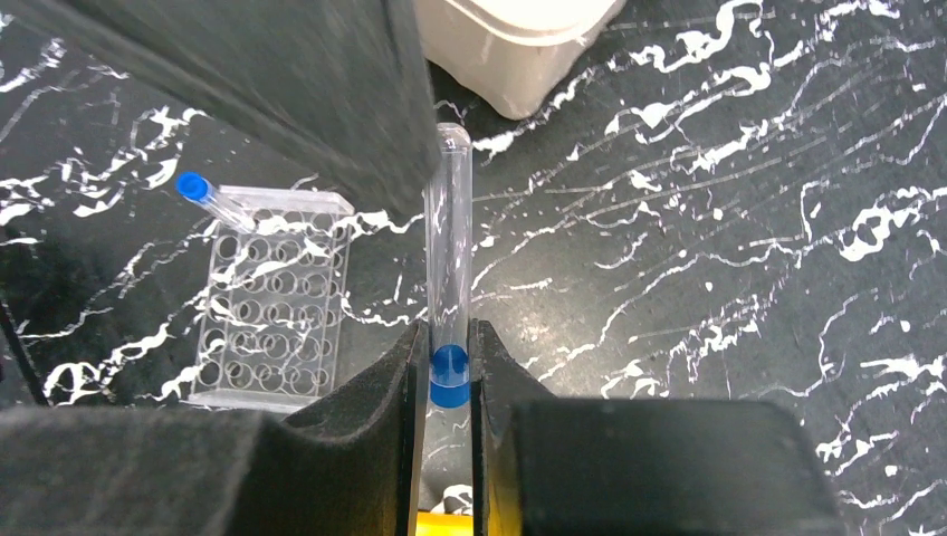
To fit around the slanted blue-capped tube at (448, 194), the fingers should spread 13 millimeters.
Judging from the image, the slanted blue-capped tube at (448, 194) is about 83 millimeters long.
The beige bin at (524, 34) has a depth from the camera of 187 millimeters.
The estimated distance from the beige bin at (524, 34) to the slanted blue-capped tube at (448, 194) is 94 millimeters.
